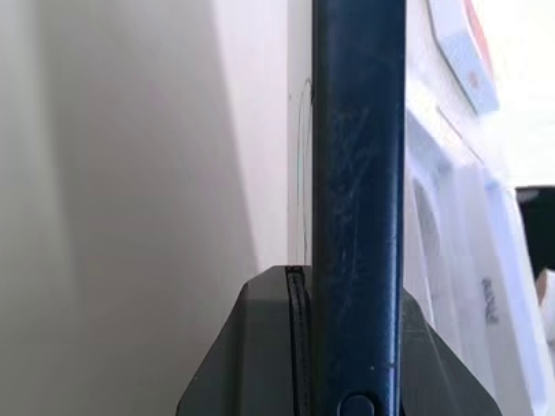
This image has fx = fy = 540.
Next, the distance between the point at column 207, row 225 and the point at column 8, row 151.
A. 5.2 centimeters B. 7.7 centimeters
A
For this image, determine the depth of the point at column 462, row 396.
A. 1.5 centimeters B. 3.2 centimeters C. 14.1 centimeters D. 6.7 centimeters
D
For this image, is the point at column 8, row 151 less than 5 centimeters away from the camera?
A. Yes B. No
B
